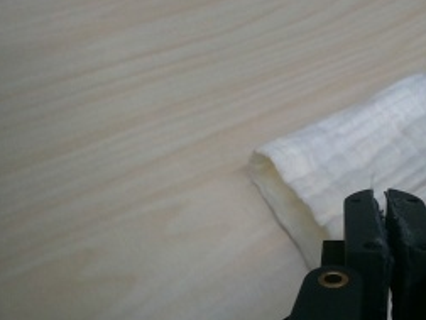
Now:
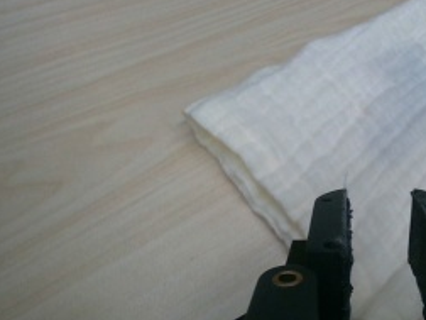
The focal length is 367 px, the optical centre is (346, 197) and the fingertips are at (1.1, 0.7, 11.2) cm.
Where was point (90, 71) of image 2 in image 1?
[161, 144]
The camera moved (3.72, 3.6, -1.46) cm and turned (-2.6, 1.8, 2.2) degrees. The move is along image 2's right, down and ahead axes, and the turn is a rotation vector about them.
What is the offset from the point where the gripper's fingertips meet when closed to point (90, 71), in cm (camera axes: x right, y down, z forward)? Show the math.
In image 1: (161, 144)
Lens distortion: small
Corrected for the turn = (161, 144) rotated by (2.6, -1.8, -2.2) degrees = (143, 133)
Parallax in y = 133 - 71 = 62 px
Pixels from centre = 133 - 197 = -64 px
Depth = (focal length · move down - pixels from centre · move ahead) / parallax = (367 · 3.6 - (-64) · (-1.46)) / 62 = (1321.2 - 93.44) / 62 = 1227.76 / 62 = 19.8 cm
Right of the camera ≈ -14.0 cm
Down from the camera ≈ -6.8 cm
From the fingertips = (right, down, depth) - fingertips = (-14.0, -6.8, 19.8) - (1.1, 0.7, 11.2) = (-15.1, -7.5, 8.6) cm
Between the fingers? no
